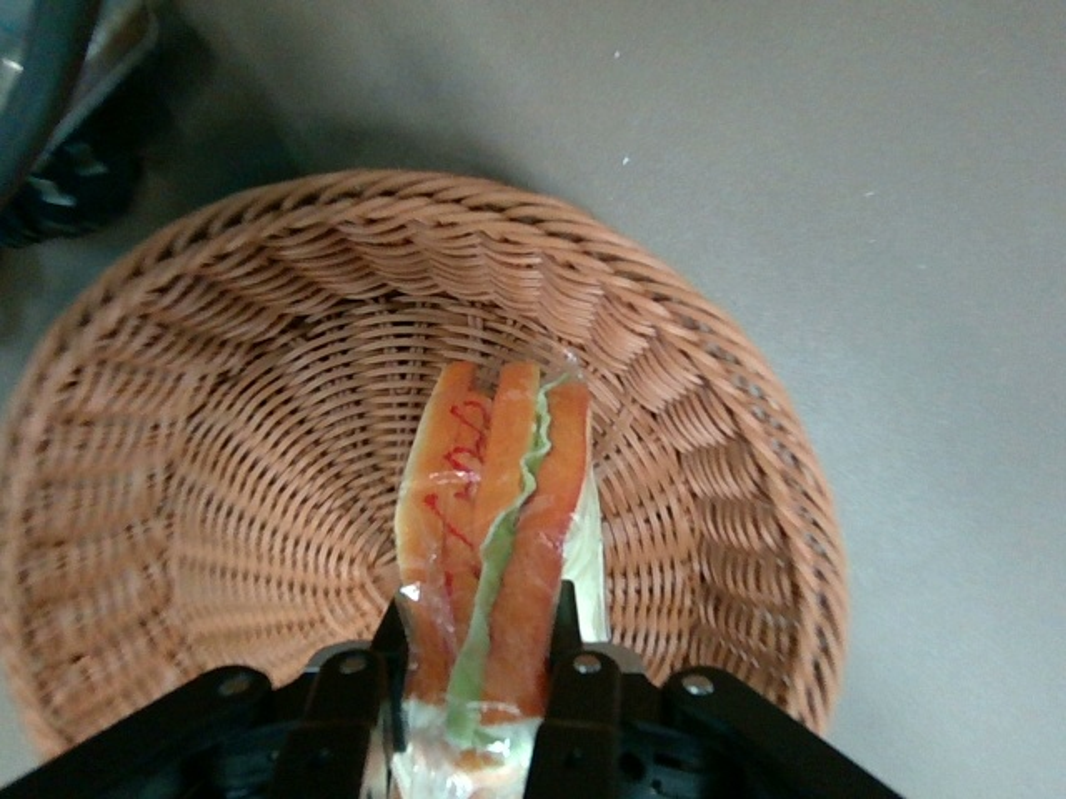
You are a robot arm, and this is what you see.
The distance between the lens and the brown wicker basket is 255 millimeters.
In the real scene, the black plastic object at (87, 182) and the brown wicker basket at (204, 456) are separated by 106 millimeters, point to point.
